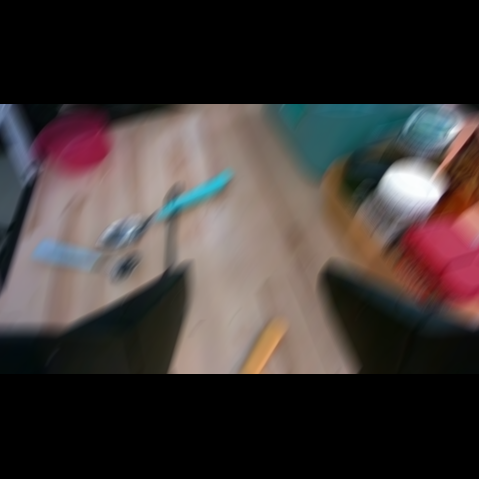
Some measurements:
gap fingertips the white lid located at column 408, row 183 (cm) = 16.6
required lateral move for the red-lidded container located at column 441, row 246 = right
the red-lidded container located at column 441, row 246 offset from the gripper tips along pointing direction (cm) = 8.0
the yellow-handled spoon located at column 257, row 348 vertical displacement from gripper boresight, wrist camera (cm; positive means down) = 13.0
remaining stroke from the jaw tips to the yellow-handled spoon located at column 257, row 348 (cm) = 9.0
